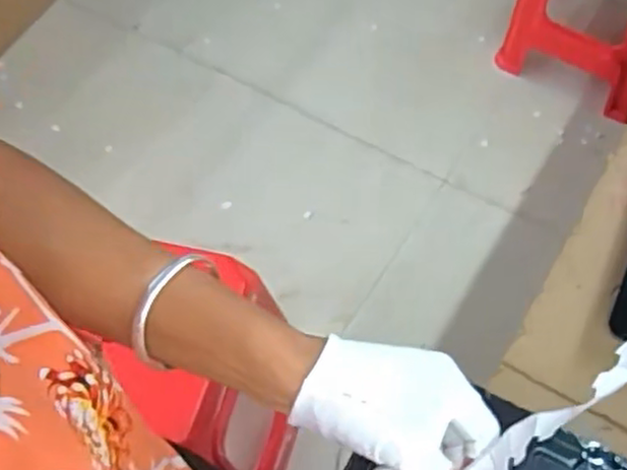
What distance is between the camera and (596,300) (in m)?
0.682

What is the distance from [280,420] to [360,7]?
1.261 m

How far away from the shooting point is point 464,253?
61.37 inches

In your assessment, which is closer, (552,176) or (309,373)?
(309,373)

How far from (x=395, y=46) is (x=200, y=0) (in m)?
0.560

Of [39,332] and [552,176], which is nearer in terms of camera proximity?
[39,332]

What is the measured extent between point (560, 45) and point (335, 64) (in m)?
0.594

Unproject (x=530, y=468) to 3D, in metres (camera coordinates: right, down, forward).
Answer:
(0.166, 0.177, 0.514)

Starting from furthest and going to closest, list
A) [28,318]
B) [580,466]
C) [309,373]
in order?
[580,466], [309,373], [28,318]

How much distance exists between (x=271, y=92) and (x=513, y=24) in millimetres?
630

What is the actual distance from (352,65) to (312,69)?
10.6cm

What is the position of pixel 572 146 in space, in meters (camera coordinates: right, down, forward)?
(0.620, -0.210, 1.617)

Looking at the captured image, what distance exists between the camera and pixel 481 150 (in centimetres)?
167.2

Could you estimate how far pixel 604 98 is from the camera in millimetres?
1625

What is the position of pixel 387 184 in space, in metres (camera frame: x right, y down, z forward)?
(0.185, -0.119, 1.672)

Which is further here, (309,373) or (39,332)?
(309,373)

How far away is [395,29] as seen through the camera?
1.936 m

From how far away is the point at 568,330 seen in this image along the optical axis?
0.670 meters

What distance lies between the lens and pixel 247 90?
1.825 metres

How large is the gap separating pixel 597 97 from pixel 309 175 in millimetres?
713

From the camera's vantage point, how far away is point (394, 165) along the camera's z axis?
170.6 centimetres

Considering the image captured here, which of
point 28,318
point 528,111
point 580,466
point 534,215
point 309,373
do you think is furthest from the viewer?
point 528,111

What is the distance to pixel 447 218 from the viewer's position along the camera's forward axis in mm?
1602
